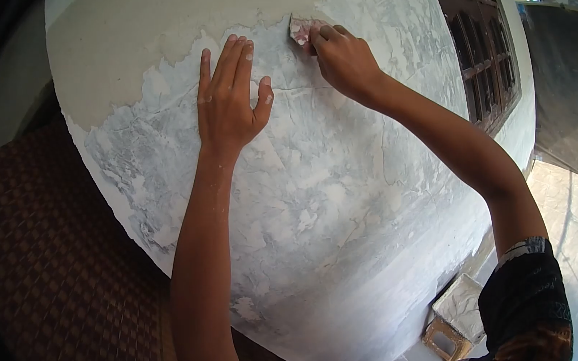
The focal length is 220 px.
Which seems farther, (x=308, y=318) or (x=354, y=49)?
(x=308, y=318)

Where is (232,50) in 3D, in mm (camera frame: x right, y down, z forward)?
(-76, -168, 245)

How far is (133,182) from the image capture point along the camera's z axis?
279mm

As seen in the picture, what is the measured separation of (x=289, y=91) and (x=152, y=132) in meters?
0.219

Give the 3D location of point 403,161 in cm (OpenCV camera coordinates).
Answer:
(25.8, -4.4, 45.6)

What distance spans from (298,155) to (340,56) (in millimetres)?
176

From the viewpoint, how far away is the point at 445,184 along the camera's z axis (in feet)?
1.810

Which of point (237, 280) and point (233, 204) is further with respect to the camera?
point (237, 280)

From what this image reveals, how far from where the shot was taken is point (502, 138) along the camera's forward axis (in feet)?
2.271

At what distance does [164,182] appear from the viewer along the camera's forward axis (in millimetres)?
300

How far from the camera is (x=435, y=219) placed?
582 mm

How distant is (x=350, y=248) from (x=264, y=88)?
0.383 meters

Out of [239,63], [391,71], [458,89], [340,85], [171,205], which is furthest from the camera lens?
[458,89]

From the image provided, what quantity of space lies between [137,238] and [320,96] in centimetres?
39.2

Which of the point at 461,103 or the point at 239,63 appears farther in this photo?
the point at 461,103

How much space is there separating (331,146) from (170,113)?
0.271 meters

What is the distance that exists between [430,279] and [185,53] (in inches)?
42.05

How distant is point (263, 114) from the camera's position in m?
0.270

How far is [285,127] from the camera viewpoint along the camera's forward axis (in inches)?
13.62

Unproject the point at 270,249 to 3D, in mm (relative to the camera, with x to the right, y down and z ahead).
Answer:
(-36, 128, 398)

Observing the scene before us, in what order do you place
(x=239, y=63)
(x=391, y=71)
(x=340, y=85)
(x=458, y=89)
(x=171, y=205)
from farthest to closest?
(x=458, y=89), (x=391, y=71), (x=171, y=205), (x=340, y=85), (x=239, y=63)

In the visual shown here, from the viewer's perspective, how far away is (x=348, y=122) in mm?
381

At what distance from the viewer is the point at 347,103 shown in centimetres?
37.0
